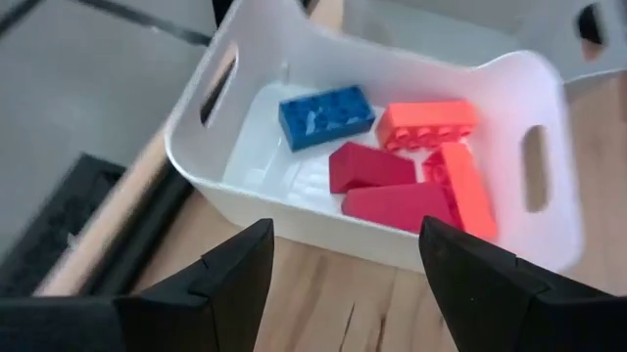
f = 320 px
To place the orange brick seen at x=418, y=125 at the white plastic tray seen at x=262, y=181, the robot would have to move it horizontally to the left in the image.
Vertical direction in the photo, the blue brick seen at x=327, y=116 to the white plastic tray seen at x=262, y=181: down.
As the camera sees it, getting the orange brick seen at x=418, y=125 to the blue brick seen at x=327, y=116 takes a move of 6 centimeters to the left, 1 centimeter up and 1 centimeter forward.
